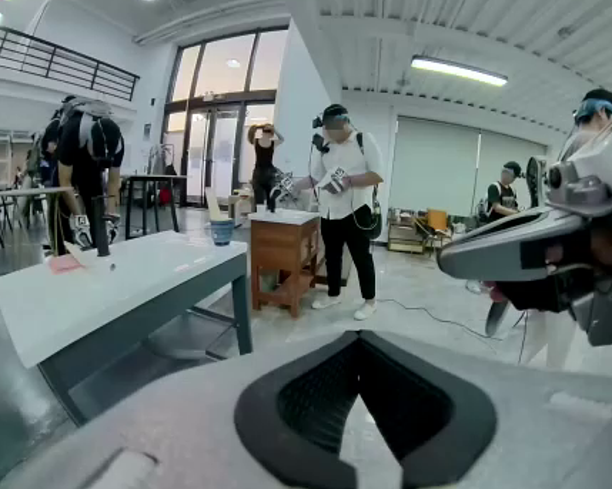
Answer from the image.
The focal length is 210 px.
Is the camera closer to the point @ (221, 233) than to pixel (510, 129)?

Yes.

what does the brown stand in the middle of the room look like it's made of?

wood, by the look of it

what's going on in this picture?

several people wearing head-mounted gear are in a bright, high-ceilinged room with tables, some of them working with hand-held grippers, and a dark gripper jaw shows up close at the bottom.

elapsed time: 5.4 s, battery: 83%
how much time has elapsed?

5.4 s

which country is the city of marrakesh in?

marrakesh is in morocco.

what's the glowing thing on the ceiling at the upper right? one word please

light

